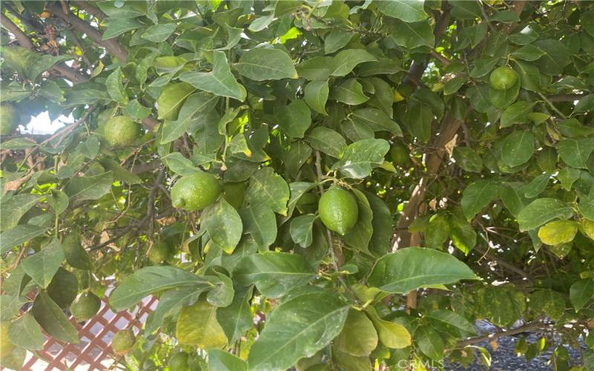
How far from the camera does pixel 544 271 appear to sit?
2.05 meters

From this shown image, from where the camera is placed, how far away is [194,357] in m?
1.09

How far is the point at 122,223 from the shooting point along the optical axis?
1788 mm

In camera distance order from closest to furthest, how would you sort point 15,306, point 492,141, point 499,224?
point 15,306
point 492,141
point 499,224

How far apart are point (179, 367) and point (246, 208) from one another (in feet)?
1.74

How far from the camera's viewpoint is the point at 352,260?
2.69ft

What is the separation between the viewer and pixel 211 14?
887 millimetres

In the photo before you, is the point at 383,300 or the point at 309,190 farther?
the point at 383,300

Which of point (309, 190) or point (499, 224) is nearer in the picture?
point (309, 190)

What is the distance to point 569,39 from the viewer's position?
1275mm

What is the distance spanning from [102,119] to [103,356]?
1.99 meters

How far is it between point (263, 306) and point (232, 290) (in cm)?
106

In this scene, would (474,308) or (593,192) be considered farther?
(474,308)

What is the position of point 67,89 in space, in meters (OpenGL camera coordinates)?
(-0.61, 0.26, -1.25)

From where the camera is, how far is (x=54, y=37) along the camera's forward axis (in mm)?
1205

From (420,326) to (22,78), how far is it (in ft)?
3.41

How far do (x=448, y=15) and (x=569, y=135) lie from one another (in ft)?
1.87

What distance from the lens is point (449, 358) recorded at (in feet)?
6.78

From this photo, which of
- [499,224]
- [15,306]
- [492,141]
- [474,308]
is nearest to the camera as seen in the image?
[15,306]

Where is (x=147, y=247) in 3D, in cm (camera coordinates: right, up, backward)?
(-51, -21, -158)

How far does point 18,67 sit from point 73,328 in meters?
0.57

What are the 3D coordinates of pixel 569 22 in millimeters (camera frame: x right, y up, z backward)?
(826, 493, -1419)

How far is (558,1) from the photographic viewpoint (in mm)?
1973
